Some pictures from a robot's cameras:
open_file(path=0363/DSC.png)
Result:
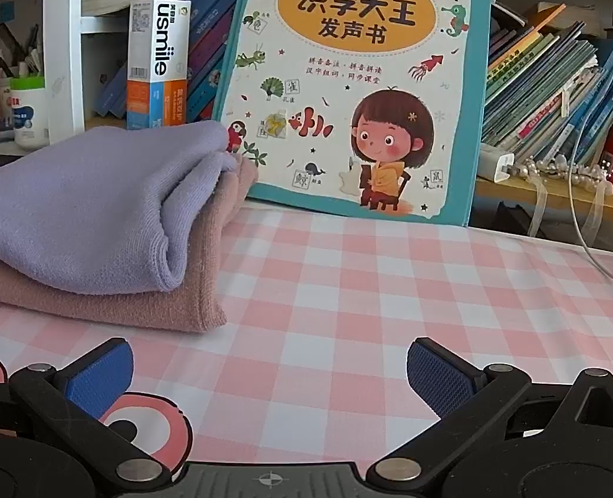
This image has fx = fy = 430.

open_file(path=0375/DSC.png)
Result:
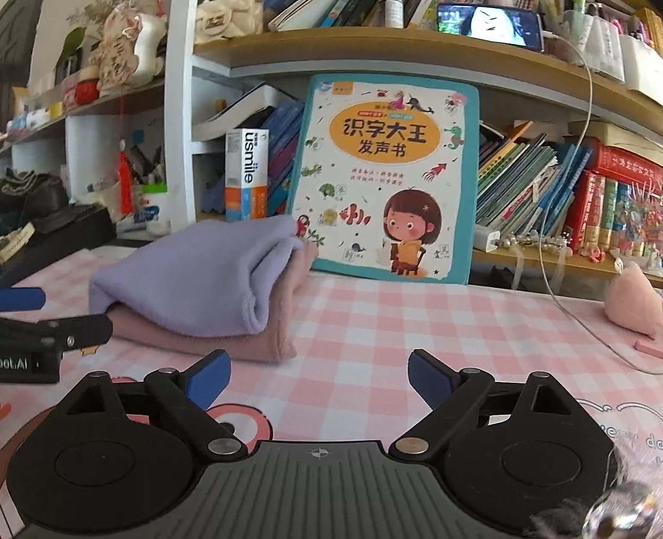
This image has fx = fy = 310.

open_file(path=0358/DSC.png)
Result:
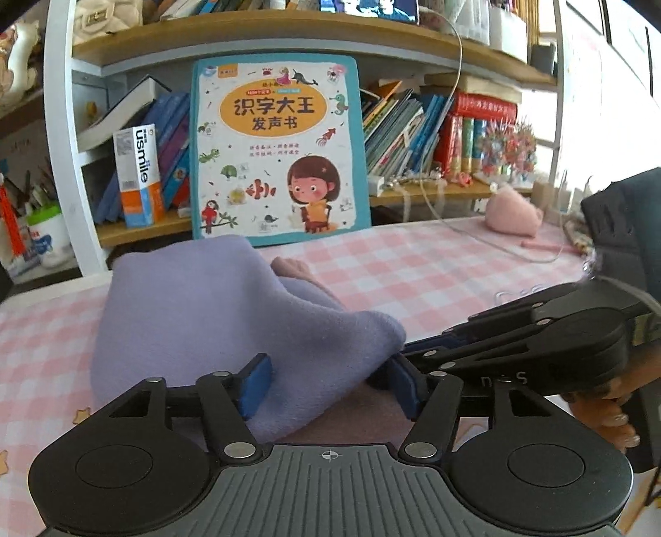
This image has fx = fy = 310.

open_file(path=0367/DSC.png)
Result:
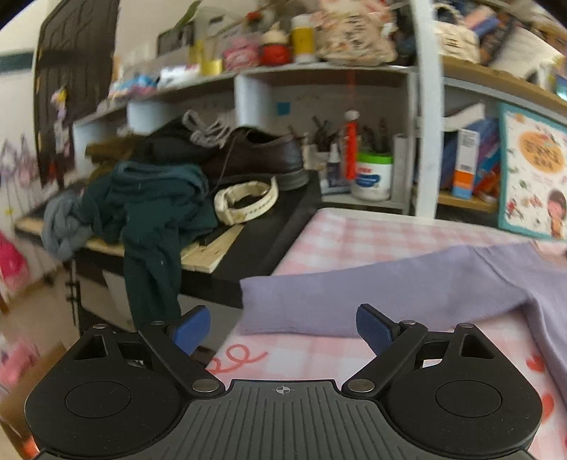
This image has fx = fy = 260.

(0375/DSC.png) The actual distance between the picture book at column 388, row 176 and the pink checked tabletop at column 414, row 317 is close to 183 mm.
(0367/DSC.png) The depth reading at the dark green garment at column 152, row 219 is 276 mm.
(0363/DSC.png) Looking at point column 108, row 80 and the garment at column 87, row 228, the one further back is point column 108, row 80.
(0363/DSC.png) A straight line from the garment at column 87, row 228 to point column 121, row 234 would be 34 mm long.
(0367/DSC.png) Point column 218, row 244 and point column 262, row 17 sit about 695 mm from each other.
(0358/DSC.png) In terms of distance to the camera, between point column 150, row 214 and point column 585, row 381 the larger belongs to point column 150, row 214.
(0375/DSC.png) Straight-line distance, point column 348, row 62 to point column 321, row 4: 113 mm.
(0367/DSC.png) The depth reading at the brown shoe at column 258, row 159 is 417 mm.
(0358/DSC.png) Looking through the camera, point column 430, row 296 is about 303 mm away.
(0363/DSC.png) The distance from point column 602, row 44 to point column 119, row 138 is 549 mm.
